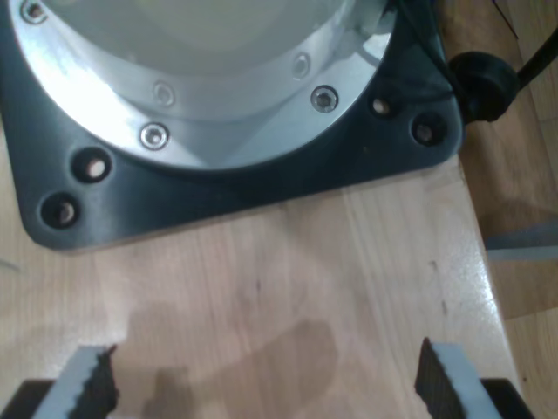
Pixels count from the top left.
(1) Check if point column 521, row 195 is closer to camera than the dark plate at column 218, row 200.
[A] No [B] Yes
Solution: A
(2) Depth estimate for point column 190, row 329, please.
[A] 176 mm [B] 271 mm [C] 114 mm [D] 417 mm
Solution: A
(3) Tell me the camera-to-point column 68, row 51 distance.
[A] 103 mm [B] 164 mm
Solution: B
